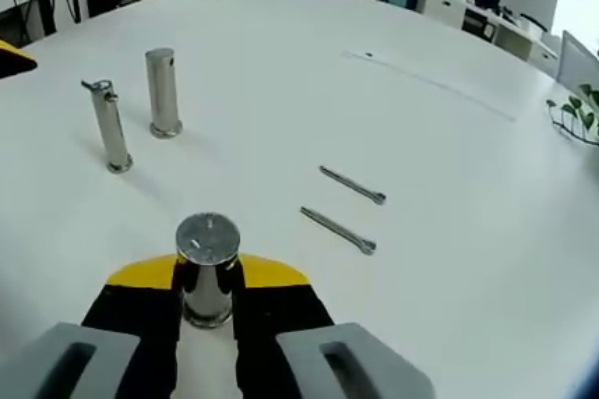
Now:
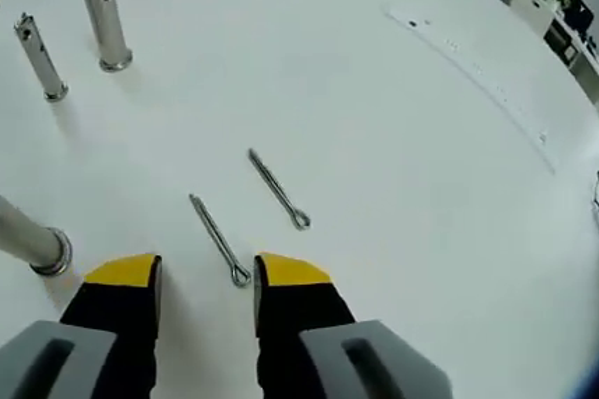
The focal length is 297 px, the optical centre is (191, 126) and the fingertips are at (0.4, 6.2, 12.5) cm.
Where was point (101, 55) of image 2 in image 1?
[154, 122]
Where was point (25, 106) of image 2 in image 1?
[89, 182]
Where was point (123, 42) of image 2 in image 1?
[175, 108]
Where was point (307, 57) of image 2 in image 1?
[314, 98]
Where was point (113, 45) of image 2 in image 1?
[168, 111]
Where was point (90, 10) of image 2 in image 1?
[151, 77]
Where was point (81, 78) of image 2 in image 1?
[140, 147]
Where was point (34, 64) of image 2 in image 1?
[104, 135]
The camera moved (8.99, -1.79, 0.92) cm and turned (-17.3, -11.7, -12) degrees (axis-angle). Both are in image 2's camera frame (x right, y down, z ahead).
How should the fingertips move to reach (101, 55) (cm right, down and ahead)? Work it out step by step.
In image 1: (154, 122)
Lens distortion: small
Without the rotation = (154, 122) rotated by (17.3, 11.7, 12) degrees = (226, 28)
Parallax in x = 226 − 101 = 125 px
Pixels from centre = 226 − 191 = 35 px
Depth = (focal length × move right − pixels from centre × move ahead) / parallax = (297 × 8.99 − 35 × 0.92) / 125 = (2670.03 − 32.2) / 125 = 2637.83 / 125 = 21.1 cm
Right of the camera ≈ -6.8 cm
Down from the camera ≈ -5.4 cm
Offset = (right, down, depth) − fingertips = (-6.8, -5.4, 21.1) − (0.4, 6.2, 12.5) = (-7.2, -11.6, 8.6) cm
Is that point where the fingertips would close? no
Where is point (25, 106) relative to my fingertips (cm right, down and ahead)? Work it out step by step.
In image 1: (89, 182)
Lens distortion: too large to triangulate
Depth by eye ≈ 19.2 cm
Right of the camera ≈ -12.1 cm
Down from the camera ≈ -1.4 cm
Offset = (right, down, depth) − fingertips = (-12.1, -1.4, 19.2) − (0.4, 6.2, 12.5) = (-12.5, -7.6, 6.7) cm
Is that point where the fingertips would close? no
